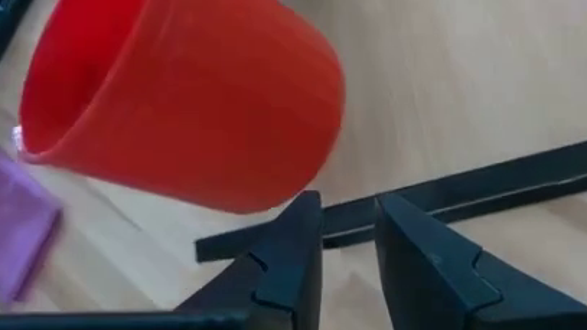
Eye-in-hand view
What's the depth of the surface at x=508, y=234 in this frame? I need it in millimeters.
325 millimeters or so.
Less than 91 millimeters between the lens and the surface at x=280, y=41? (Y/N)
N
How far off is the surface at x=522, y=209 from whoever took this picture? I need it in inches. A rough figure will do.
Approximately 13 inches.
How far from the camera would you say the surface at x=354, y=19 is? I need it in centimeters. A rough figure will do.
I'd estimate 24 centimeters.
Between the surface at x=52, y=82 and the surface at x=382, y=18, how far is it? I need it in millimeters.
The distance is about 155 millimeters.
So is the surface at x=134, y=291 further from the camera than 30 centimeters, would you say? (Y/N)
Y
